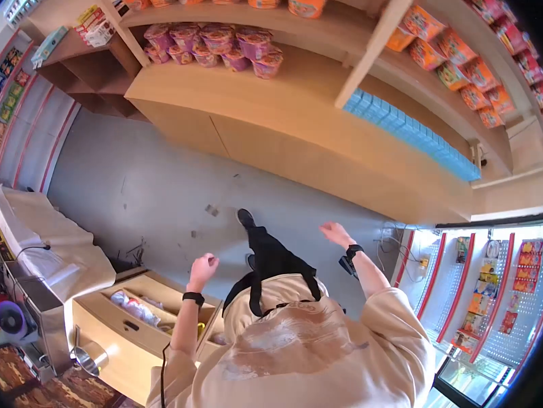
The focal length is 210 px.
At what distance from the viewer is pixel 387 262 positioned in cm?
147.7

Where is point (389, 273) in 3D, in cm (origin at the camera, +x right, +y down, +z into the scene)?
(97.5, 56.7, 145.0)

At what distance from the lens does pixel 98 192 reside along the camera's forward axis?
142.0 centimetres

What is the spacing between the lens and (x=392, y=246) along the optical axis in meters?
1.462

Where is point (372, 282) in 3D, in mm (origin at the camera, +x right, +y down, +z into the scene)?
(260, 198, 460)

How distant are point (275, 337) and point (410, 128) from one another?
0.861 m

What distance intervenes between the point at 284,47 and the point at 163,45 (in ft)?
1.796

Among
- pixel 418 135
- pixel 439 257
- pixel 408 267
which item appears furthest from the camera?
pixel 408 267

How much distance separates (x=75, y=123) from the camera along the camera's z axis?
4.713 feet

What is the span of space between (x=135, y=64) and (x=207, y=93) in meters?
0.444

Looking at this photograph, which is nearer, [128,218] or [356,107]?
[356,107]

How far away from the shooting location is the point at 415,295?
1.288 metres

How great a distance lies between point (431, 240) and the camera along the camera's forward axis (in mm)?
1350

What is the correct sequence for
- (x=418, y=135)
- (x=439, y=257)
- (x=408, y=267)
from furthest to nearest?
(x=408, y=267)
(x=439, y=257)
(x=418, y=135)

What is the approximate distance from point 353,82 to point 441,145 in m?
0.498

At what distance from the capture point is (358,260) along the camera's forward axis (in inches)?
21.42

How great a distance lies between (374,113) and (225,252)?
1.287m

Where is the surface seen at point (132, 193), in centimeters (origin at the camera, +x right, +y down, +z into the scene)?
(-110.5, -8.0, 140.8)

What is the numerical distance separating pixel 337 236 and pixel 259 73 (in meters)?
0.678

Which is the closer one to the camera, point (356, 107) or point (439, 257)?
point (356, 107)

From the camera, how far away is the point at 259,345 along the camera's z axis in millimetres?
304

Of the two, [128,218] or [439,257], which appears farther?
[128,218]

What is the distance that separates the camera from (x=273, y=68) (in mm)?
693
